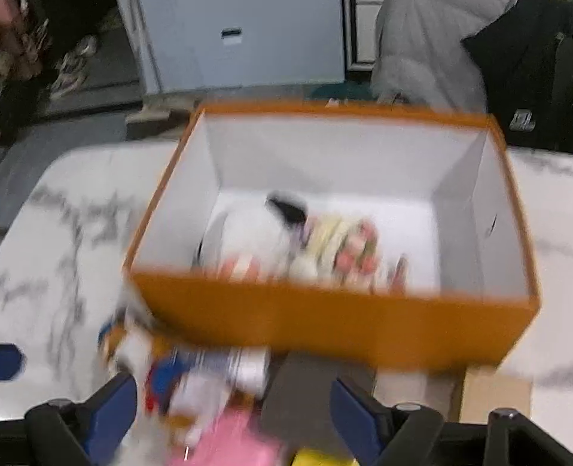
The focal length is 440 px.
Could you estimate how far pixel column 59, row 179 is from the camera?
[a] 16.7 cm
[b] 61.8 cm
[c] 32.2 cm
b

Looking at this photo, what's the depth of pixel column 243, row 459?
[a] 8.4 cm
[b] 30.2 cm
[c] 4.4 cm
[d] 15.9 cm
b

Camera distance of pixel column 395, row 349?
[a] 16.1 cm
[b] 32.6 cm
b

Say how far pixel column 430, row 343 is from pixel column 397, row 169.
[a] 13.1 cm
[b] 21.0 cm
b

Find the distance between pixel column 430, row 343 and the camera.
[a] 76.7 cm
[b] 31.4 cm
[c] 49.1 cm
b

